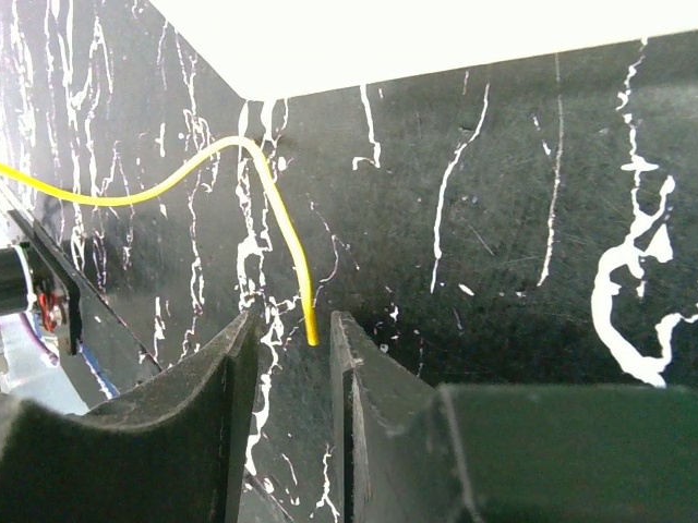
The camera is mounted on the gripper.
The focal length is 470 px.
Q: How far back from pixel x=423, y=125 is pixel x=145, y=308 along the optical axis?
A: around 15 cm
Q: Give an estimate of the distance between pixel x=450, y=379 and pixel x=466, y=190.
A: around 5 cm
Q: What is the direct line distance between pixel x=464, y=196 and pixel x=423, y=125?
A: around 2 cm
Q: Let me know the depth of pixel x=254, y=171.
A: around 18 cm
Q: What's the camera's distance to pixel x=450, y=379?
A: around 13 cm
Q: Estimate depth: pixel x=466, y=190.
A: around 12 cm
